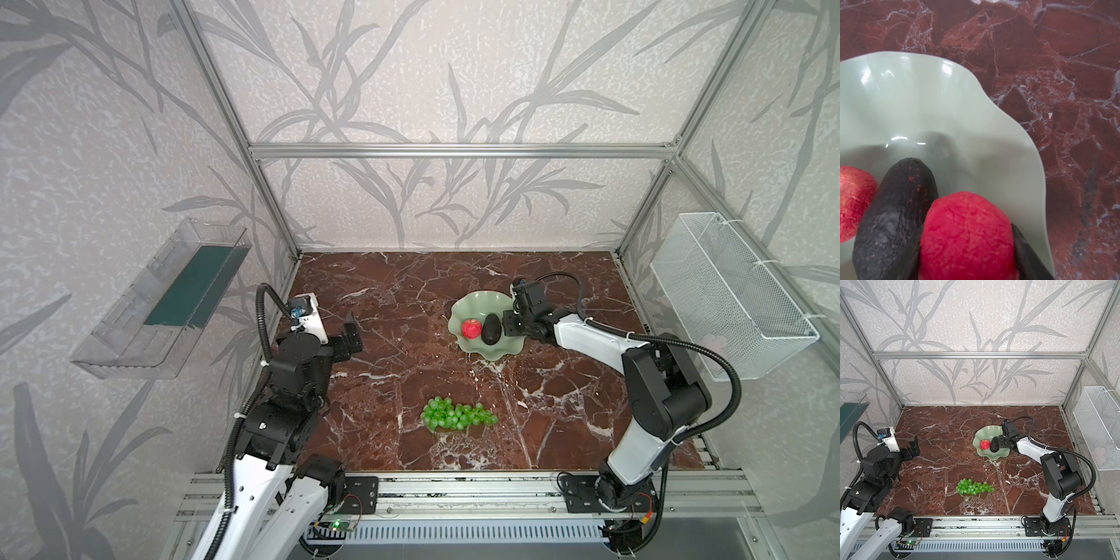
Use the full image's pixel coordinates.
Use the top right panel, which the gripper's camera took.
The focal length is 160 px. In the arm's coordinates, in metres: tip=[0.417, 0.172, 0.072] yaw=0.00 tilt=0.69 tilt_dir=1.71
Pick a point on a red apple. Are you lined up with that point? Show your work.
Red apple: pixel (965, 227)
Spot straight below the gripper: (963, 230)
Error right in the image ~ 0.003 m
Error up in the image ~ 0.008 m
Image right, in the arm's axes = (cos(yaw), sin(yaw)) = (cos(0.00), sin(0.00)) = (1.000, 0.000)
Image up, in the arm's axes = (-sin(yaw), cos(yaw)) = (0.000, 1.000)
Move = error right * image right + error up * image up = 0.003 * (1.000, 0.000) + 0.008 * (0.000, 1.000) = (0.003, 0.008) m
Target = tip + move = (0.417, 0.172) + (0.003, 0.008) = (0.420, 0.180) m
Distance to move = sqrt(0.003**2 + 0.008**2) = 0.009 m
Lined up (within 0.02 m)? 0.009 < 0.02, so yes
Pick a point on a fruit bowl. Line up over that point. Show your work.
Fruit bowl: pixel (882, 97)
Spot straight below the gripper: (963, 230)
Error right in the image ~ -0.072 m
Error up in the image ~ 0.093 m
Image right, in the arm's axes = (cos(yaw), sin(yaw)) = (cos(0.00), sin(0.00)) = (1.000, 0.000)
Image up, in the arm's axes = (-sin(yaw), cos(yaw)) = (0.000, 1.000)
Move = error right * image right + error up * image up = -0.072 * (1.000, 0.000) + 0.093 * (0.000, 1.000) = (-0.072, 0.093) m
Target = tip + move = (0.417, 0.172) + (-0.072, 0.093) = (0.345, 0.265) m
Distance to move = sqrt((-0.072)**2 + 0.093**2) = 0.118 m
Lined up before the move (within 0.02 m)? 0.118 >= 0.02, so no
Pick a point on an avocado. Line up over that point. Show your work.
Avocado: pixel (894, 218)
Spot straight below the gripper: (963, 230)
Error right in the image ~ -0.047 m
Error up in the image ~ 0.005 m
Image right, in the arm's axes = (cos(yaw), sin(yaw)) = (cos(0.00), sin(0.00)) = (1.000, 0.000)
Image up, in the arm's axes = (-sin(yaw), cos(yaw)) = (0.000, 1.000)
Move = error right * image right + error up * image up = -0.047 * (1.000, 0.000) + 0.005 * (0.000, 1.000) = (-0.047, 0.005) m
Target = tip + move = (0.417, 0.172) + (-0.047, 0.005) = (0.370, 0.177) m
Distance to move = sqrt((-0.047)**2 + 0.005**2) = 0.047 m
Lined up before the move (within 0.02 m)? 0.047 >= 0.02, so no
